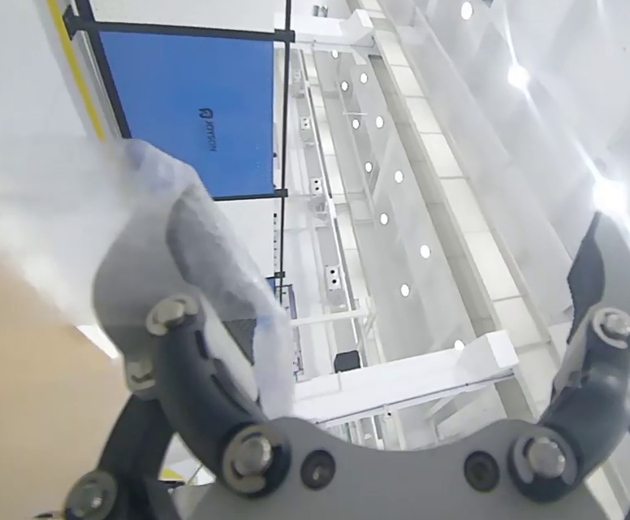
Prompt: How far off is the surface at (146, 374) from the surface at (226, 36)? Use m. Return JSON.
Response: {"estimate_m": 2.521}

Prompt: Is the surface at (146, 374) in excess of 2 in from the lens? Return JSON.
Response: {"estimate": true}

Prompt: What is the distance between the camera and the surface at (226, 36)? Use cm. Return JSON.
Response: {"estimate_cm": 219.4}

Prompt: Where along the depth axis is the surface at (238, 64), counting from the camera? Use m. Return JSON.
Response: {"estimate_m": 2.351}

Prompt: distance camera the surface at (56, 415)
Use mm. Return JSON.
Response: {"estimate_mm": 271}

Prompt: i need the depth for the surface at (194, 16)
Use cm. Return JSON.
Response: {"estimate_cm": 209.0}

